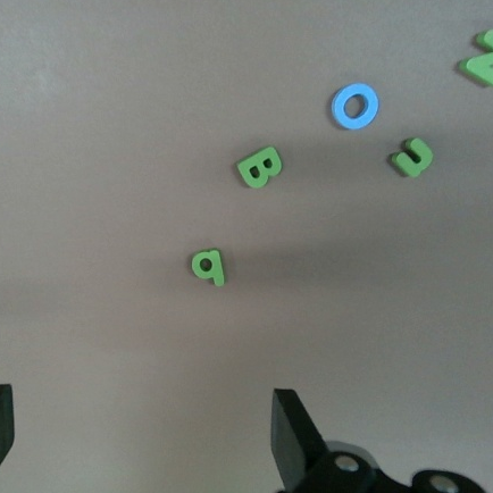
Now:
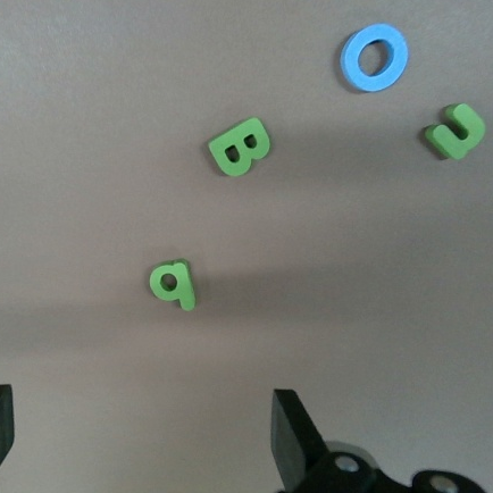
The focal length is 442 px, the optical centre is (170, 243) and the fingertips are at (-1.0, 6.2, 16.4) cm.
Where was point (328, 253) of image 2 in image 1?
[324, 244]
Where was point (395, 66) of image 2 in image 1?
[370, 112]
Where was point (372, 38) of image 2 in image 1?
[353, 92]
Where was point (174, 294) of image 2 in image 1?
[209, 274]
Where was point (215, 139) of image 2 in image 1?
[242, 161]
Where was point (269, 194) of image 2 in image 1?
[280, 201]
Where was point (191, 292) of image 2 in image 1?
[222, 272]
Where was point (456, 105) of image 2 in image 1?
[412, 138]
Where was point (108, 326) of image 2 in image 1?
[158, 298]
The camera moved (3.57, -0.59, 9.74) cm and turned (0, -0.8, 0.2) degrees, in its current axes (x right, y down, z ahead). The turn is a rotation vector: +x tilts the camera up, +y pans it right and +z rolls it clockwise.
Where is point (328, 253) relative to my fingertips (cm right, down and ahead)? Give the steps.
Match in image 1: (324, 244)
Lens distortion: small
With the camera's turn undone = (324, 244) rotated by (0, 0.8, -0.2) degrees = (331, 243)
Disparity in y = 243 − 253 = -10 px
Pixels from centre = 243 − 243 = 0 px
Depth = (focal length × move down − pixels from centre × move ahead) ÷ disparity = (442 × (-0.59) − 0 × 9.74) ÷ (-10) = (-260.78 − 0) ÷ (-10) = -260.78 ÷ (-10) = 26.1 cm
Right of the camera = (x − centre x) × depth ÷ focal length = (328 − 170) × 26.1 ÷ 442 = 9.3 cm
Down from the camera = (y − centre y) × depth ÷ focal length = (253 − 243) × 26.1 ÷ 442 = 0.6 cm
Offset = (right, down, depth) − fingertips = (9.3, 0.6, 26.1) − (-1.0, 6.2, 16.4) = (10.3, -5.6, 9.7) cm
Between the fingers? no
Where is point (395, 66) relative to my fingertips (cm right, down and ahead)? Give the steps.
Match in image 1: (370, 112)
Lens distortion: small
With the camera's turn undone = (370, 112) rotated by (0, 0.8, -0.2) degrees = (377, 110)
Disparity in y = 110 − 66 = 44 px
Pixels from centre = 110 − 243 = -133 px
Depth = (focal length × move down − pixels from centre × move ahead) ÷ disparity = (442 × (-0.59) − (-133) × 9.74) ÷ 44 = (-260.78 − (-1295.42)) ÷ 44 = 1034.64 ÷ 44 = 23.5 cm
Right of the camera ≈ 12.1 cm
Down from the camera ≈ -9.6 cm
Offset = (right, down, depth) − fingertips = (12.1, -9.6, 23.5) − (-1.0, 6.2, 16.4) = (13.1, -15.8, 7.1) cm
Between the fingers? no
